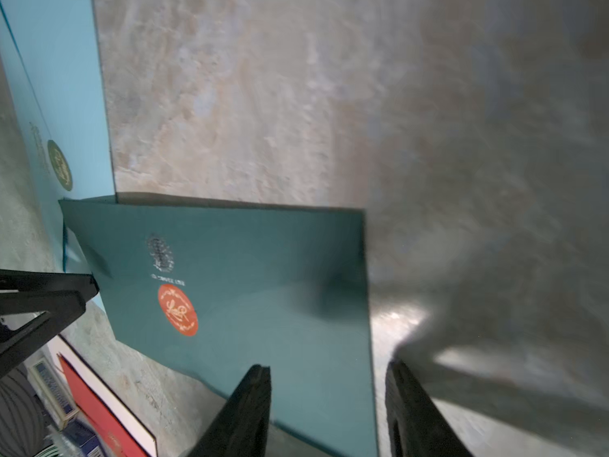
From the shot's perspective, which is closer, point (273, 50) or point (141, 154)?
point (273, 50)

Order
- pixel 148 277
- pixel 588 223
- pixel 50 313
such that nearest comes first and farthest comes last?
pixel 588 223 < pixel 148 277 < pixel 50 313

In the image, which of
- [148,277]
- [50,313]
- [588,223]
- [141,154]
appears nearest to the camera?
[588,223]

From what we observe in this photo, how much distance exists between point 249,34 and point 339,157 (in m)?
0.044

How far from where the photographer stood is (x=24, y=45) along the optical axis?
0.159 metres

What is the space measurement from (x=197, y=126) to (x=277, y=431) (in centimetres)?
14.7

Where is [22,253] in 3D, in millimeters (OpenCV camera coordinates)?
(-286, 23, 301)

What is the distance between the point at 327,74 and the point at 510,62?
43 millimetres

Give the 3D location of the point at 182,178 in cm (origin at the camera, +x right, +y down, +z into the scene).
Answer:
(-5.1, -2.0, 12.0)

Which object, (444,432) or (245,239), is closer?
(444,432)

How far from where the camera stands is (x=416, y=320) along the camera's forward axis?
0.086 metres

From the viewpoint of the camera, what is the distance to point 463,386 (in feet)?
0.282

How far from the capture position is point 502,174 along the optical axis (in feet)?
0.203

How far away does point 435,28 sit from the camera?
2.33 inches

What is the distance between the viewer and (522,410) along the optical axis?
7.9 centimetres

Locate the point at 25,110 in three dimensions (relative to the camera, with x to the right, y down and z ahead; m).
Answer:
(-0.177, -0.070, 0.186)

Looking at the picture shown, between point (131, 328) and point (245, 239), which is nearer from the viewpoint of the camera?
point (245, 239)

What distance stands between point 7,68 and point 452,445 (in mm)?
282

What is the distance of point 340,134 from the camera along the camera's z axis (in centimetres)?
7.9

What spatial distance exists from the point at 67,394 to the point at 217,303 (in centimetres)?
42.0

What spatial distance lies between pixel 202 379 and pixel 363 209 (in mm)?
150

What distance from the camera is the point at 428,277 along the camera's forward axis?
0.080 m

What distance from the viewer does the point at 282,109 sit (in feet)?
0.280
